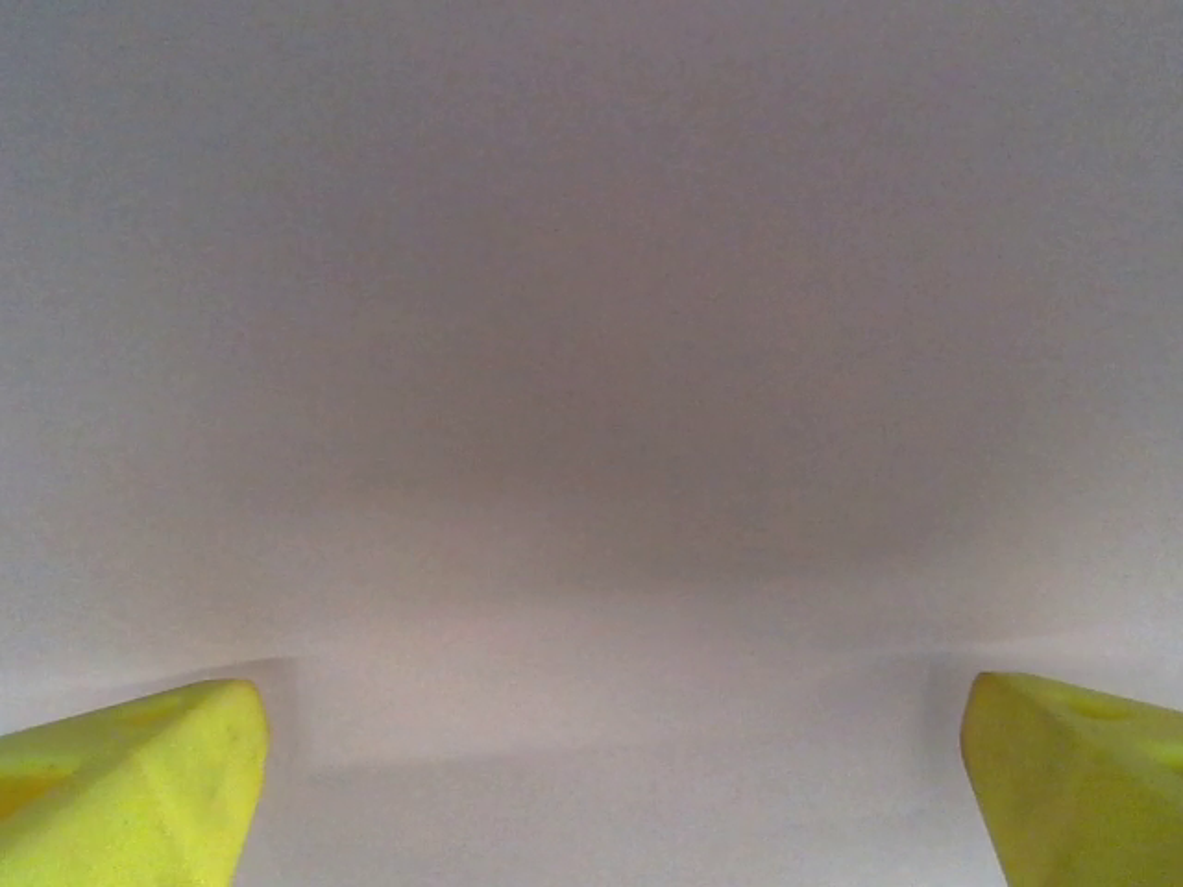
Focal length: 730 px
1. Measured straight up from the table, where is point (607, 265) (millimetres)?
Relative to the table, the height of point (607, 265) is 0 mm.
